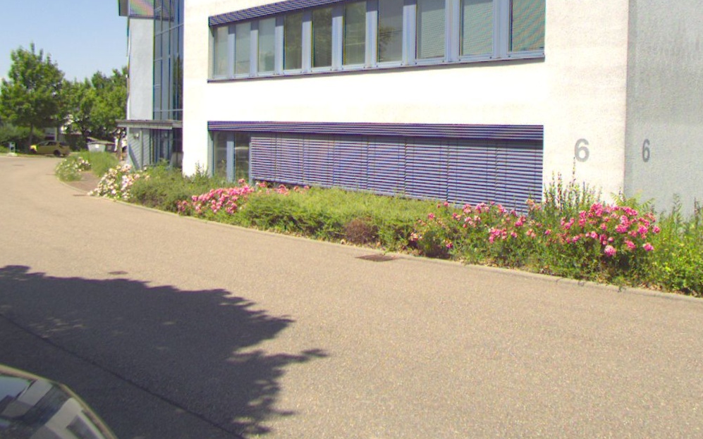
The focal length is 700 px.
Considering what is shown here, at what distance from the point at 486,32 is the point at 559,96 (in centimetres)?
225

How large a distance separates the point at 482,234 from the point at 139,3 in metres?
24.4

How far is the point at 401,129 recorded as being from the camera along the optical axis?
51.8 feet

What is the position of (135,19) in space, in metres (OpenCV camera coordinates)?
(-9.49, -8.42, 29.68)

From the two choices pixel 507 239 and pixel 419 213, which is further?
pixel 419 213

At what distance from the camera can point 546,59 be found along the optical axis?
12.9 m

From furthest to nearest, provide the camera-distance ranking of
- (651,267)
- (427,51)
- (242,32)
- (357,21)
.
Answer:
(242,32) > (357,21) > (427,51) > (651,267)

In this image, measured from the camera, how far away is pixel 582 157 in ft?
41.4

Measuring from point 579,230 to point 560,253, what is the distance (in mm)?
450

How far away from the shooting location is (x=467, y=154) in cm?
1462

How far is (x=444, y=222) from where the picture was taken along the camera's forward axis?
10166mm

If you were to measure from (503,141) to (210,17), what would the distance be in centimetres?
1165

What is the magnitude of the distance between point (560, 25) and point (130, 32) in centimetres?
2220

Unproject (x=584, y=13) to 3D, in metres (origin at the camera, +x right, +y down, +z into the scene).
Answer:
(4.15, -3.51, 12.26)

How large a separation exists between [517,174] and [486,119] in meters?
1.24

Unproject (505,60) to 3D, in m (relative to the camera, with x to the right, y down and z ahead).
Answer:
(3.03, -3.01, 13.61)

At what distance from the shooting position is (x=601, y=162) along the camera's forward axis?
40.6 ft

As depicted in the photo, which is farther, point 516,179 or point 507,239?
point 516,179

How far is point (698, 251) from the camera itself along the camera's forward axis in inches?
328

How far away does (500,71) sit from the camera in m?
13.7

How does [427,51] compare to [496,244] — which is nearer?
[496,244]

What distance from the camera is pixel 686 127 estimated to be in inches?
527

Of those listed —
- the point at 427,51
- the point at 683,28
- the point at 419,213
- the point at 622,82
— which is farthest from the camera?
the point at 427,51
